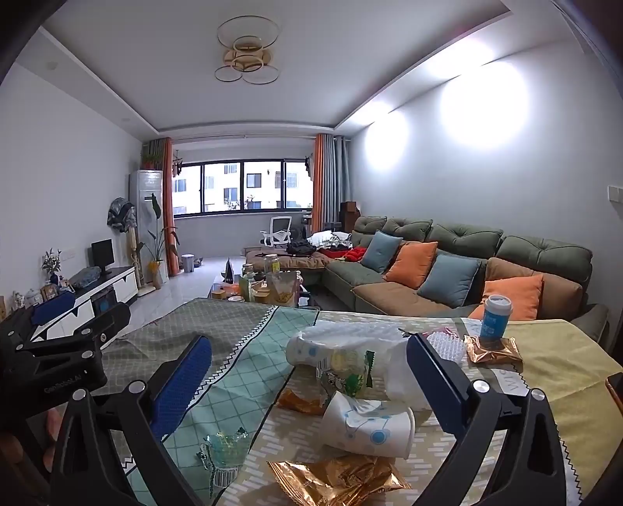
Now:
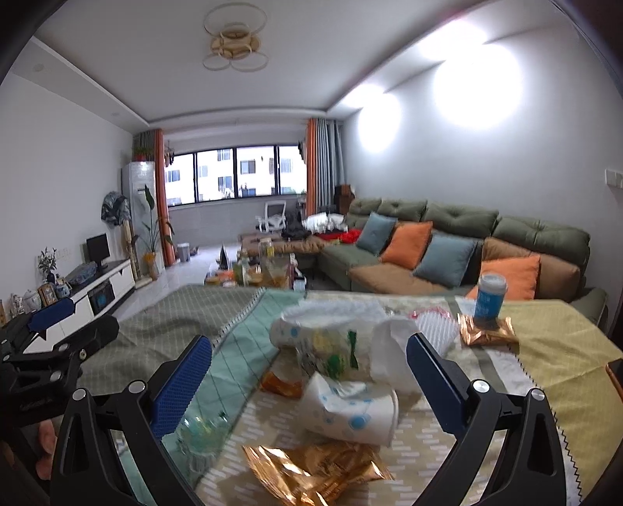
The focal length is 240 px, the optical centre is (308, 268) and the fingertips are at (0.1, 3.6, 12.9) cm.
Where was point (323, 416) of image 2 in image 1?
[345, 432]
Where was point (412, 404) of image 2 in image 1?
[424, 420]
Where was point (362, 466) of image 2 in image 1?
[381, 477]
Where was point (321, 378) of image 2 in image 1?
[341, 397]
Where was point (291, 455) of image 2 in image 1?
[313, 469]
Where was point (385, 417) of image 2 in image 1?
[403, 432]
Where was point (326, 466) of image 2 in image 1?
[347, 478]
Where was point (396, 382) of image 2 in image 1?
[411, 400]
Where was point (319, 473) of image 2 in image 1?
[340, 485]
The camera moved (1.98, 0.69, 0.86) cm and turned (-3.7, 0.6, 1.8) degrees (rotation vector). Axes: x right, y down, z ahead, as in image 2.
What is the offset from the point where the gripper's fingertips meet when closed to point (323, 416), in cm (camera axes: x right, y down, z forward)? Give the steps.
Same point in image 1: (345, 432)
Lens distortion: too large to triangulate
Depth ≈ 14.9 cm
Right of the camera ≈ 1.1 cm
Down from the camera ≈ 10.7 cm
Offset = (right, down, depth) − fingertips = (1.1, 10.7, 14.9) − (0.1, 3.6, 12.9) = (1.0, 7.1, 2.0) cm
Between the fingers? no
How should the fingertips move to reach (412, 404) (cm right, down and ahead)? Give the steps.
Same point in image 1: (424, 420)
Lens distortion: too large to triangulate
Depth ≈ 19.3 cm
Right of the camera ≈ 10.4 cm
Down from the camera ≈ 13.5 cm
Offset = (right, down, depth) − fingertips = (10.4, 13.5, 19.3) − (0.1, 3.6, 12.9) = (10.3, 9.9, 6.4) cm
Between the fingers? no
